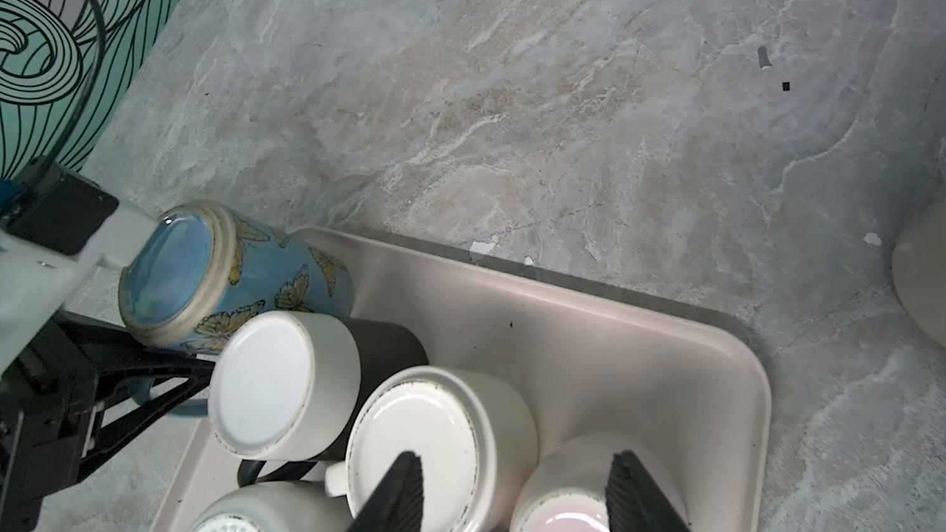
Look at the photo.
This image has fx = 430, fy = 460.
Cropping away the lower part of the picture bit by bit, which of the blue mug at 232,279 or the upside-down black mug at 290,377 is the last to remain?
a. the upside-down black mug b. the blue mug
b
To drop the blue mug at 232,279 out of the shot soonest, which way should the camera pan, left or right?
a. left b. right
b
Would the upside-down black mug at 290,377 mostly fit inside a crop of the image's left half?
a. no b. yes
b
